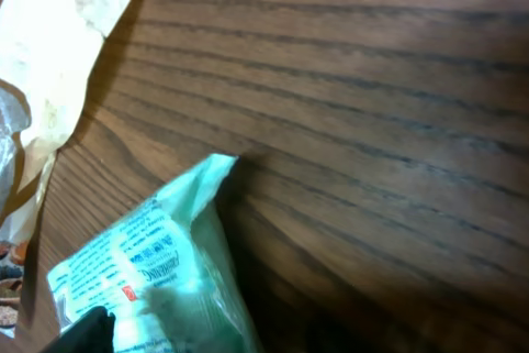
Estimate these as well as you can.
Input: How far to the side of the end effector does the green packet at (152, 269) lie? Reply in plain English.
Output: To line the gripper up with the green packet at (152, 269), it needs to move 18 mm left.
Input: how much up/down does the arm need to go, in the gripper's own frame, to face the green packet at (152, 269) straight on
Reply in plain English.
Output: Aligning the fingers with the green packet at (152, 269), as seen in the wrist camera, takes a vertical move of 15 mm up.
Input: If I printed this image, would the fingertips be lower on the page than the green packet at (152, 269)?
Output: Yes.
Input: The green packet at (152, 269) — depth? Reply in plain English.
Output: The green packet at (152, 269) has a depth from the camera of 93 mm.
